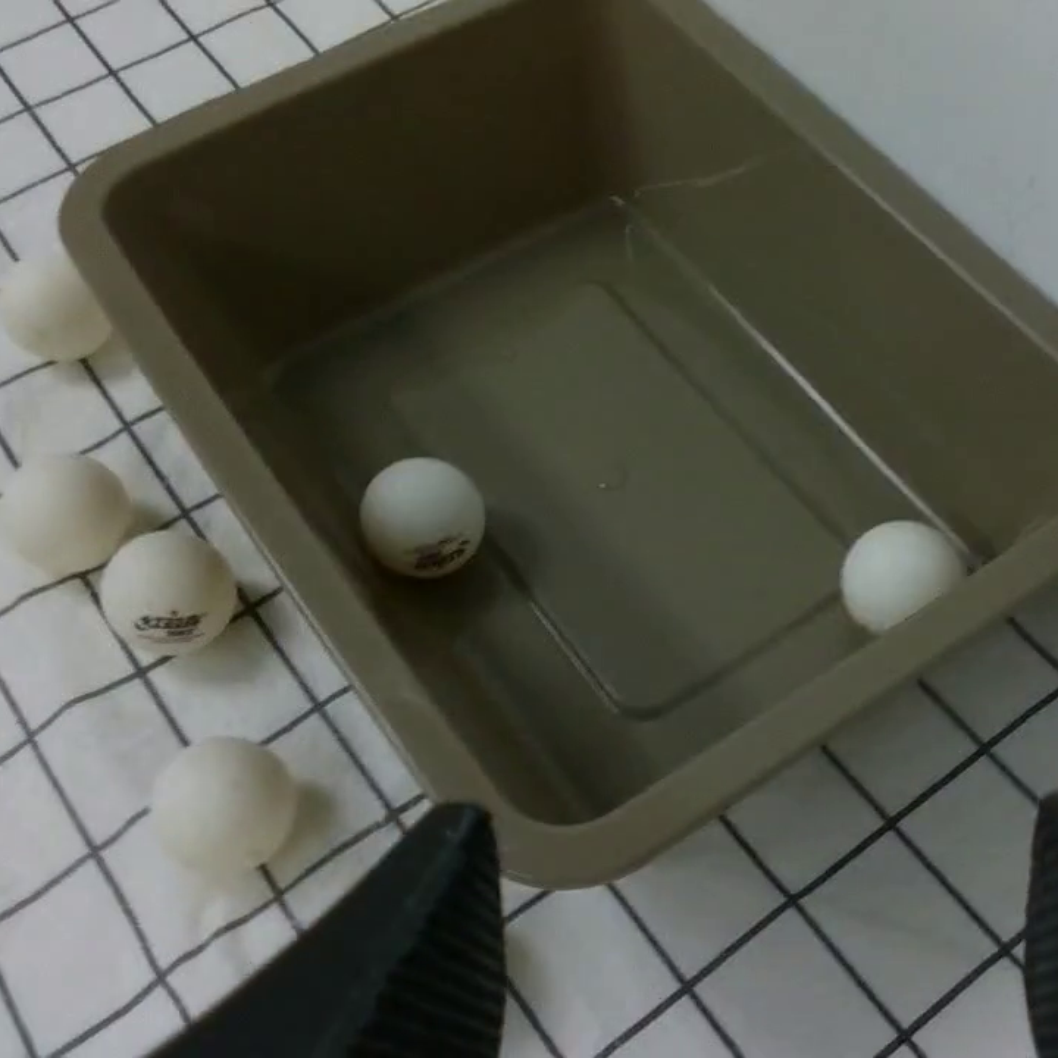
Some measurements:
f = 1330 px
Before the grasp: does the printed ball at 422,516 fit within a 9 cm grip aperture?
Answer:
Yes.
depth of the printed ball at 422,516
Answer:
Around 43.0 cm.
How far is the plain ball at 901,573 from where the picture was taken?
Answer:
Around 41.0 cm.
